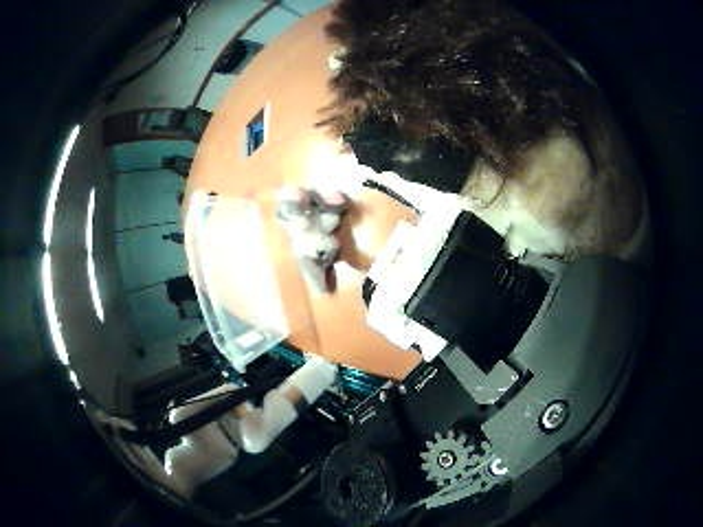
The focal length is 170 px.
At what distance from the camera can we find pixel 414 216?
0.724 feet

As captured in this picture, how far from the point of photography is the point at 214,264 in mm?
292

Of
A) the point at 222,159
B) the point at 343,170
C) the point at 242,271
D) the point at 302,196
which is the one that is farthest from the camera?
the point at 222,159

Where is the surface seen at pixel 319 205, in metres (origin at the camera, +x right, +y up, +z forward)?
(-0.044, 0.088, 0.258)

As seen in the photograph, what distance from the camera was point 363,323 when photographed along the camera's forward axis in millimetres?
300

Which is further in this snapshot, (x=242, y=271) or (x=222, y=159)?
(x=222, y=159)

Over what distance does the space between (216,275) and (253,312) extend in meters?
0.127

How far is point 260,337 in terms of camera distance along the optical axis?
362 millimetres

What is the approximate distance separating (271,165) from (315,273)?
0.333m

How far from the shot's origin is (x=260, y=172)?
404mm

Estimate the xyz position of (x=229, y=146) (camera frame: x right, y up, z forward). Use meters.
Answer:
(-0.520, 0.506, 0.537)

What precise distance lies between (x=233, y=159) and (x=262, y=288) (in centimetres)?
54.3

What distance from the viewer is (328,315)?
0.347m

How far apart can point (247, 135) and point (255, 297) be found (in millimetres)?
558

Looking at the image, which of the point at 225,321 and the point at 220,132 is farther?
the point at 220,132

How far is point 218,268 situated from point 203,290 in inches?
11.08

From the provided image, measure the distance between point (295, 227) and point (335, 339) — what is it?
261 mm

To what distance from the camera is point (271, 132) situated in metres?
0.356

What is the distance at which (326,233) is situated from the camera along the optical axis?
27.3 centimetres

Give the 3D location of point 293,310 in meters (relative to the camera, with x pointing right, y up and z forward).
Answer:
(-0.142, -0.136, 0.417)

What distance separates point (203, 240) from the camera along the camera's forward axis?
10.86 inches

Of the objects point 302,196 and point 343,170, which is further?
point 343,170

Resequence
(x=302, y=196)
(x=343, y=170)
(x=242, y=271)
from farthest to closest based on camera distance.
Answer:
(x=242, y=271) → (x=343, y=170) → (x=302, y=196)
